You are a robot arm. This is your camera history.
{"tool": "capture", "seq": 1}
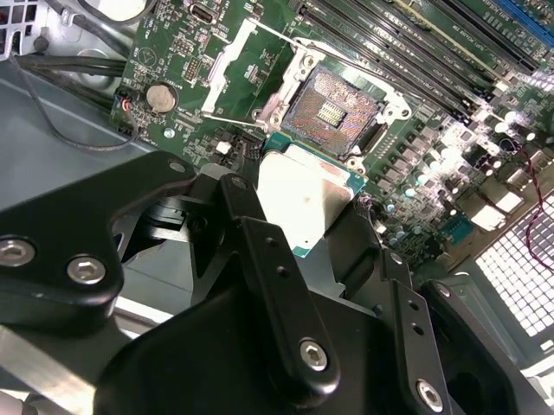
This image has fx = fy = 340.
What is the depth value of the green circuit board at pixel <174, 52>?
23.1 centimetres
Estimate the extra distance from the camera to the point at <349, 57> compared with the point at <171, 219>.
12.3 centimetres
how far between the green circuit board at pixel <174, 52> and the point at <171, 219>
16.7 centimetres
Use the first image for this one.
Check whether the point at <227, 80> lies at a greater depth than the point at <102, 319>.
yes
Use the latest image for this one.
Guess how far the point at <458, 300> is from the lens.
11.3 centimetres
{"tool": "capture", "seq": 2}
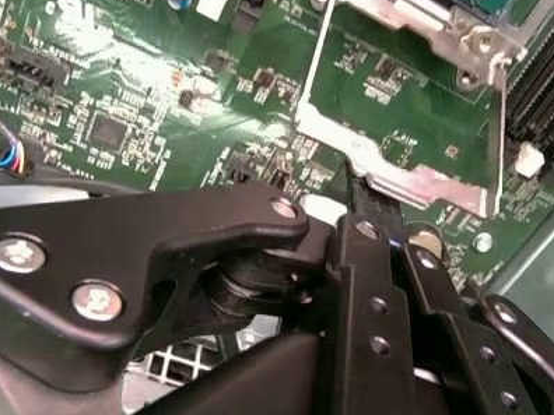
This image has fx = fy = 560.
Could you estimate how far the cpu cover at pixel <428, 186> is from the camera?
16.8 centimetres
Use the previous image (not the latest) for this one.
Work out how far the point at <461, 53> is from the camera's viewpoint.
22.8 centimetres
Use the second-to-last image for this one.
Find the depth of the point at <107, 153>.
23.4 centimetres
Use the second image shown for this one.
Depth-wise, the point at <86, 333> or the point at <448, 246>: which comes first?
the point at <86, 333>
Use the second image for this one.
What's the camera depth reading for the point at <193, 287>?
11.4 centimetres
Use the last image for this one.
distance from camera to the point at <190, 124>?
19.4 centimetres
